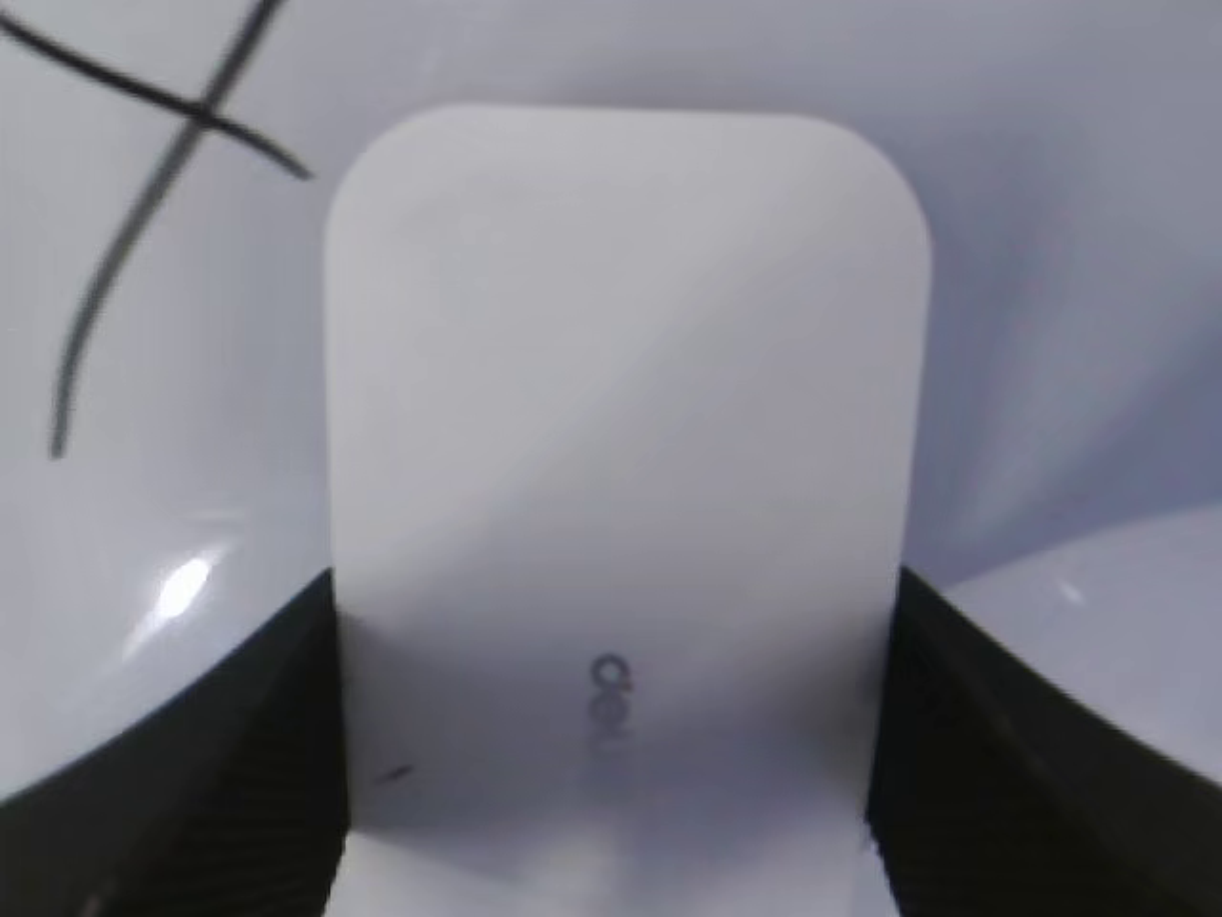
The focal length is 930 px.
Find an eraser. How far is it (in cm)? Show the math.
Pixel: (621, 438)
Edges: (333, 511), (905, 511)
Apparent size = 905 − 333 = 572 px
Real size ≈ 6.2 cm
Distance = focal length × real size / apparent size = 930 × 6.2 / 572 = 10.1 cm
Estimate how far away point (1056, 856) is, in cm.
6.7
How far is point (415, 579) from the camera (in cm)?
10.1
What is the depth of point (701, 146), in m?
0.094
